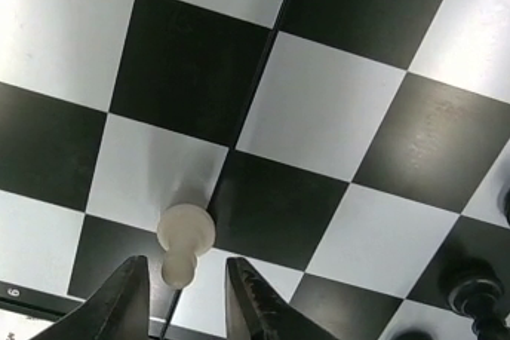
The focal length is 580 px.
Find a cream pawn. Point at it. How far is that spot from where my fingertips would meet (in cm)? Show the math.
Where the fingertips would meet: pixel (182, 275), depth ~ 14.9 cm
Cream pawn: pixel (186, 238), depth ~ 15.3 cm
Forward = object depth - fingertip depth = 15.3 - 14.9 = 0.4 cm
Right of the fingertips ~ 0.1 cm
Down from the fingertips ~ -0.9 cm
Distance = sqrt(forward**2 + right**2 + down**2) = sqrt(0.4**2 + 0.1**2 + (-0.9)**2) = 1.0 cm
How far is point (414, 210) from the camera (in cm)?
15.4
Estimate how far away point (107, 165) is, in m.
0.15
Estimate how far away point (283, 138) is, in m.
0.15
